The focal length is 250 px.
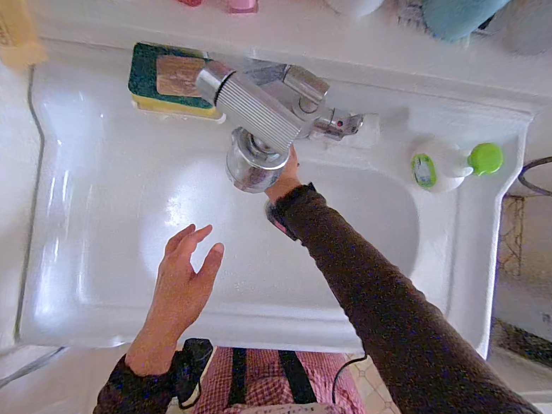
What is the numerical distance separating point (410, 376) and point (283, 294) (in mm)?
262

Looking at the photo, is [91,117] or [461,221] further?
[461,221]

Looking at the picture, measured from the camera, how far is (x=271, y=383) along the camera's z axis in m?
0.398

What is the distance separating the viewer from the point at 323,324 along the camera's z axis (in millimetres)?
417

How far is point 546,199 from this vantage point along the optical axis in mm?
993

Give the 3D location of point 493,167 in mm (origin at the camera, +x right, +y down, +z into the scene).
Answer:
(303, -55, 341)

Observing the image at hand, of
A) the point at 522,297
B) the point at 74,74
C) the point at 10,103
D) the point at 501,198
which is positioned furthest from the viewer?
the point at 522,297

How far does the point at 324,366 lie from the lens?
571 millimetres

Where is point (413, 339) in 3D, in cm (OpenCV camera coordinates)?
(14.0, 13.4, 24.9)

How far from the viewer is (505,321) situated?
124.3 cm

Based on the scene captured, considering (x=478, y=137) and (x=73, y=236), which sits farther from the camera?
(x=478, y=137)

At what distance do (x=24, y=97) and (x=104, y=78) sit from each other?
10.7cm

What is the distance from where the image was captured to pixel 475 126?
17.69 inches

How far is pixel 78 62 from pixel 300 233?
1.389ft

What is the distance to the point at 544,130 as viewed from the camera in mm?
700

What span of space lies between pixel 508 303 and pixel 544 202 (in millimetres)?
525

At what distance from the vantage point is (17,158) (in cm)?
34.5

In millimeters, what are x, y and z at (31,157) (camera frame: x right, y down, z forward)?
(-362, -73, 364)

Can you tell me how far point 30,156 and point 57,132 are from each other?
50 millimetres

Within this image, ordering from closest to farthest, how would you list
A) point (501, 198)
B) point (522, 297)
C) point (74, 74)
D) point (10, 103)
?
point (10, 103) → point (74, 74) → point (501, 198) → point (522, 297)

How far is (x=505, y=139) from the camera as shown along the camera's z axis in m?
0.437

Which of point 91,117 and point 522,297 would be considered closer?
point 91,117

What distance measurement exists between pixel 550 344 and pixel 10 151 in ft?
6.079
